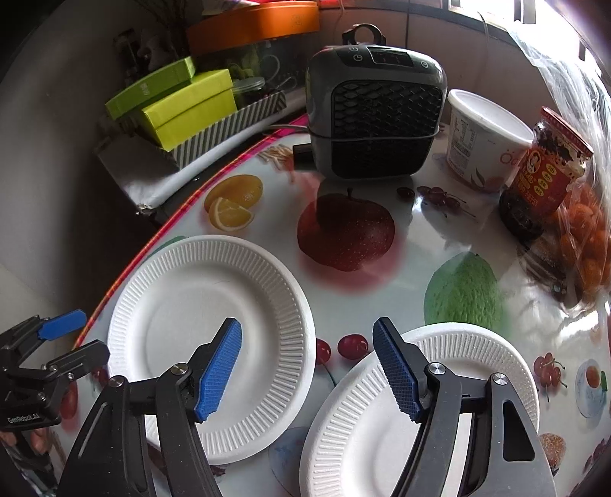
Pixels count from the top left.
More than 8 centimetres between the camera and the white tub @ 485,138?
Yes.
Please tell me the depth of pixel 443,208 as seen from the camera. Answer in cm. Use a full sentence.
Seen from the camera, pixel 443,208 lies at a depth of 19.7 centimetres.
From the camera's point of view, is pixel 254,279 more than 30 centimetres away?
No.
